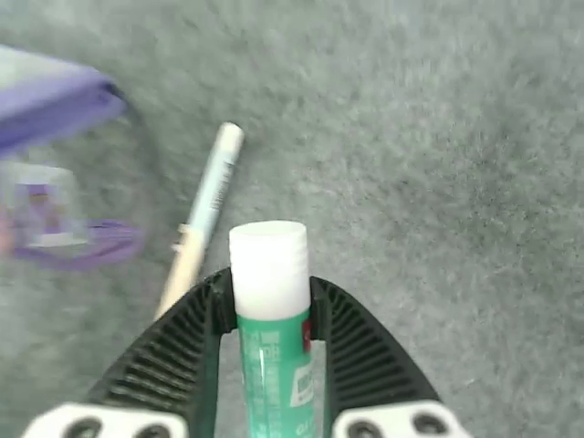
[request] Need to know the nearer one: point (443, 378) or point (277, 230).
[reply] Between point (443, 378) and point (277, 230), the lens is nearest to point (277, 230).
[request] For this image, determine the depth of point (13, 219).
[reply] The distance between the lens and point (13, 219) is 23.6 centimeters.
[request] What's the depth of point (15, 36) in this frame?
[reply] From the lens, point (15, 36) is about 23.3 centimeters away.
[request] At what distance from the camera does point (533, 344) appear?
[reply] Seen from the camera, point (533, 344) lies at a depth of 24.5 centimeters.
